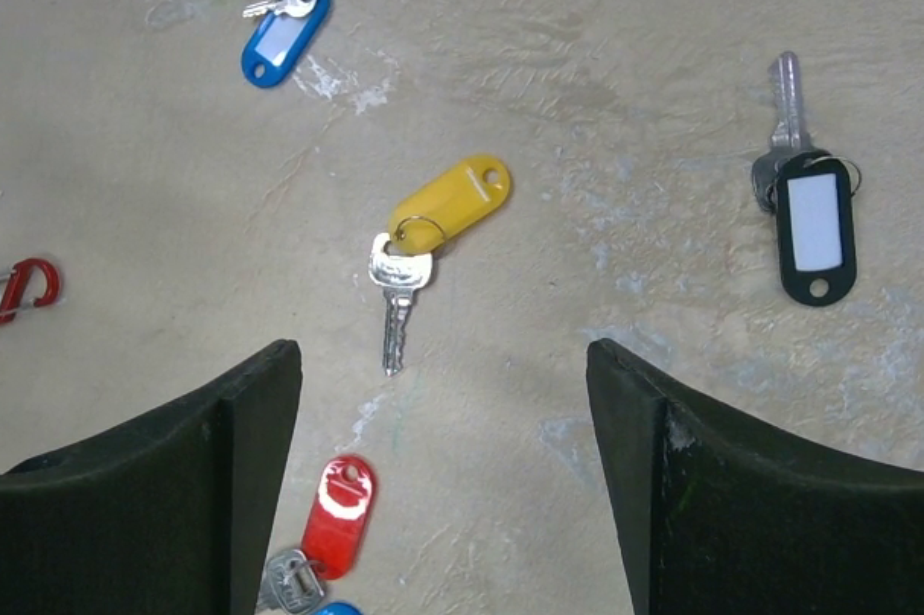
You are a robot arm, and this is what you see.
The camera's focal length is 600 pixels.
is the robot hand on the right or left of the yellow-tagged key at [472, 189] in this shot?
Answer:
left
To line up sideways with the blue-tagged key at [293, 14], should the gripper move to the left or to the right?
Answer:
left
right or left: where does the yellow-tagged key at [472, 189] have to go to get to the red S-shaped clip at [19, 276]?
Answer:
left
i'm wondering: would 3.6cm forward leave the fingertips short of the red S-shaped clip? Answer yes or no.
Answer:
yes
